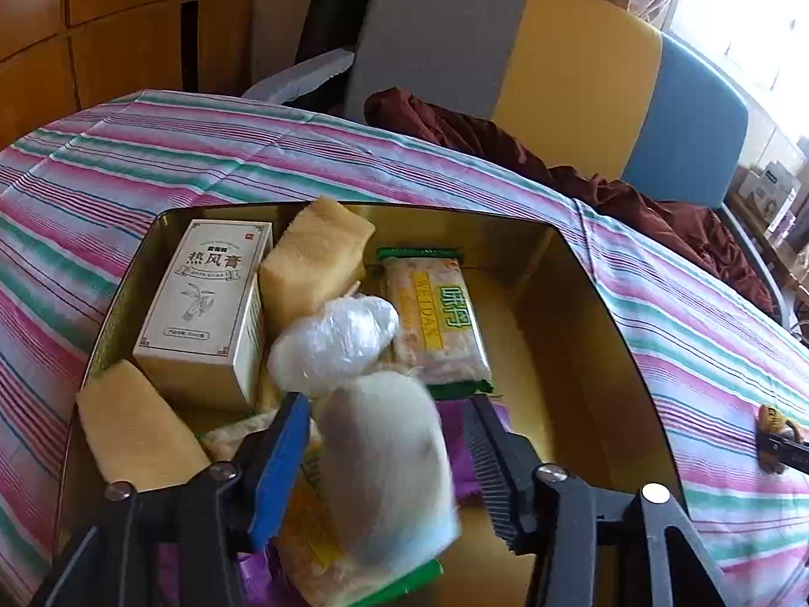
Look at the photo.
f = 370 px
Which edge of the photo, right or left, is the rust-brown cloth at column 693, row 232 farther from?
A) right B) left
B
To centre the rust-brown cloth at column 693, row 232 in a zoomed-in view, which direction should the view window pan, right or left?
A) right B) left
A
